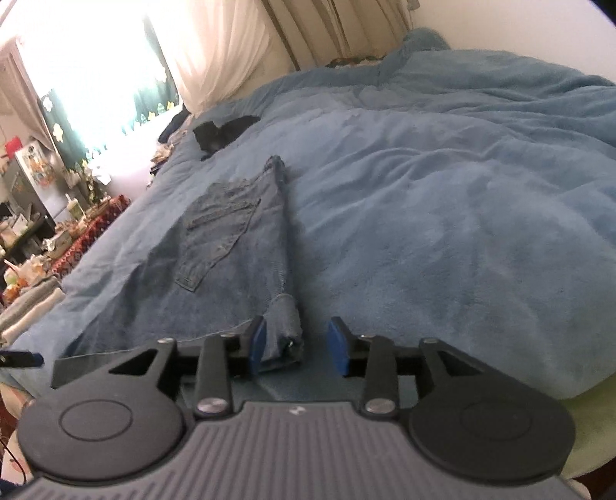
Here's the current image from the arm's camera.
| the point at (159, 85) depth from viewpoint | 190.2 centimetres |
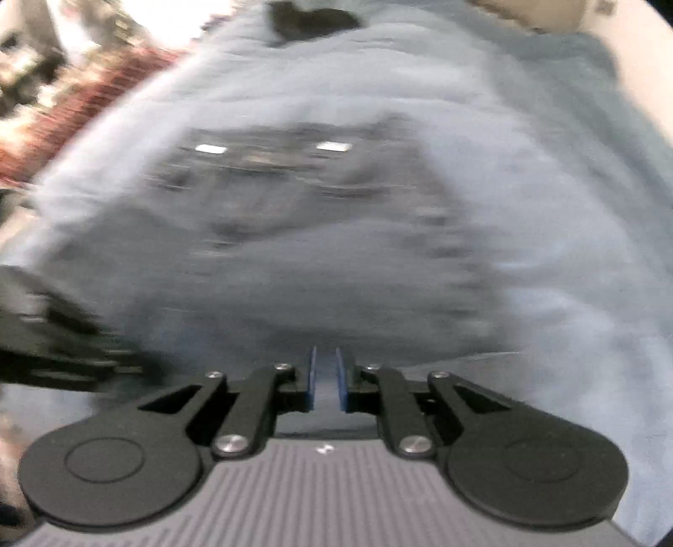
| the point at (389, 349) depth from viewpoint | 20.0 centimetres |
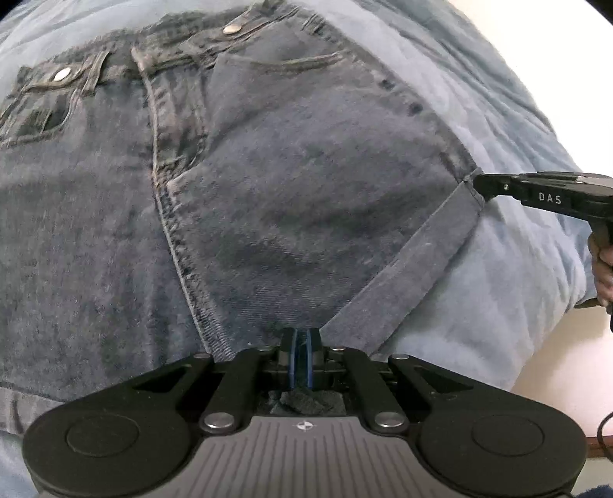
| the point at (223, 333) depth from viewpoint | 13.9 centimetres |
